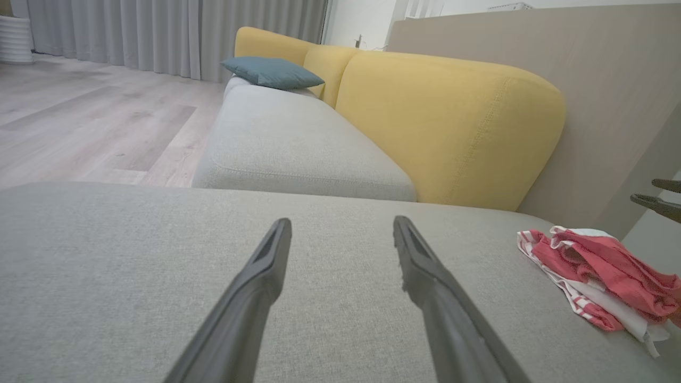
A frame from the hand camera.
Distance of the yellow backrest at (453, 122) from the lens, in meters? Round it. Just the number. 0.68
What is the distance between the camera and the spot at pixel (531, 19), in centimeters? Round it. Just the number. 81
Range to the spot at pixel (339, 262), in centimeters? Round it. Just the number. 29
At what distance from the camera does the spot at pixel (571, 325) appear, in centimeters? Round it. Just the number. 29
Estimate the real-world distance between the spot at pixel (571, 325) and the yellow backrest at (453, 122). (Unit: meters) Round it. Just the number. 0.52
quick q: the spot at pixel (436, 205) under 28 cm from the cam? No.
